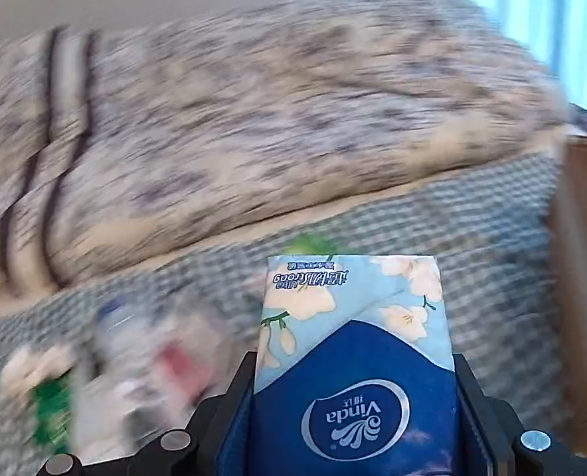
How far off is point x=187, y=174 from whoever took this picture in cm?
Roughly 57.2 cm from the viewpoint.
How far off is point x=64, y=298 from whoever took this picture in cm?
Roughly 50.7 cm from the viewpoint.
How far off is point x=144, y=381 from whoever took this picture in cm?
Roughly 35.3 cm from the viewpoint.
